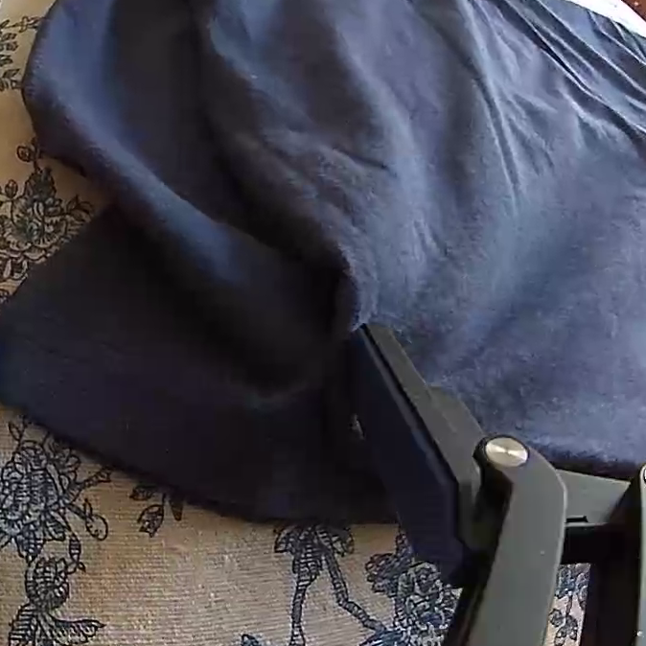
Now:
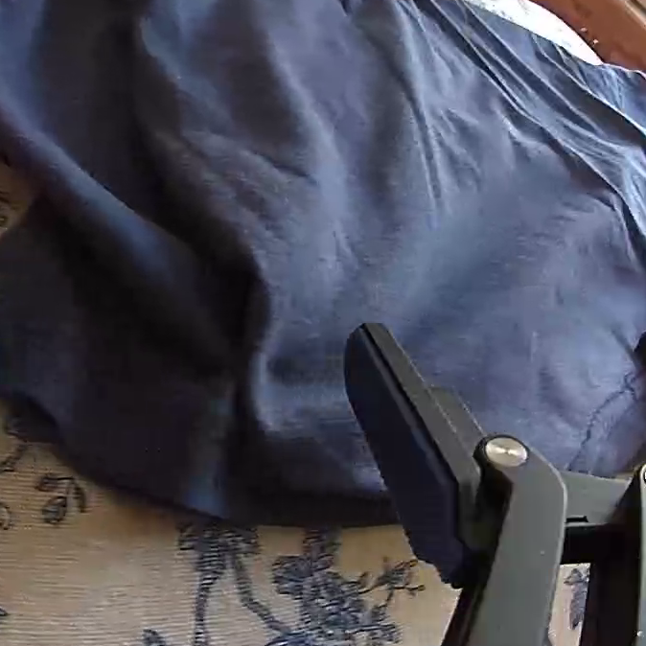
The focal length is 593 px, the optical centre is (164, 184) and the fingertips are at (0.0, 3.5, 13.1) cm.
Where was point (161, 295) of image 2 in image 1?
[238, 297]
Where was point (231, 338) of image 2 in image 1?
[315, 336]
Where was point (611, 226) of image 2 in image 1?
out of view
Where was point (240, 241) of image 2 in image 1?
[326, 237]
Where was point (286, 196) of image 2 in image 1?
[367, 190]
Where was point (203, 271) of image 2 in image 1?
[286, 270]
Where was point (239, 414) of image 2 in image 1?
[322, 413]
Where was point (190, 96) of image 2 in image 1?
[265, 94]
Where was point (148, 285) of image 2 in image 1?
[222, 288]
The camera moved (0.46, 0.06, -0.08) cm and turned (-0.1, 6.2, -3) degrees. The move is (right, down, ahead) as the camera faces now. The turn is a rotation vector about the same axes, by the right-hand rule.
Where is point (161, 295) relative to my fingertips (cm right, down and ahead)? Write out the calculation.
Same point in image 1: (238, 297)
Lens distortion: too large to triangulate
Estimated depth ≈ 13.3 cm
Right of the camera = (x - centre x) * depth / focal length = (161 - 164) * 13.3 / 593 = -0.1 cm
Down from the camera = (y - centre y) * depth / focal length = (295 - 184) * 13.3 / 593 = 2.5 cm
From the fingertips = (right, down, depth) - fingertips = (-0.1, 2.5, 13.3) - (0.0, 3.5, 13.1) = (-0.1, -1.0, 0.2) cm
Would closing now pinch that exact spot? yes
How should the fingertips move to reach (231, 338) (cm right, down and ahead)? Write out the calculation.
Same point in image 1: (315, 336)
Lens distortion: too large to triangulate
Estimated depth ≈ 13.1 cm
Right of the camera = (x - centre x) * depth / focal length = (231 - 164) * 13.1 / 593 = 1.5 cm
Down from the camera = (y - centre y) * depth / focal length = (338 - 184) * 13.1 / 593 = 3.4 cm
From the fingertips = (right, down, depth) - fingertips = (1.5, 3.4, 13.1) - (0.0, 3.5, 13.1) = (1.5, -0.1, 0.0) cm
Would closing now pinch that exact spot? yes
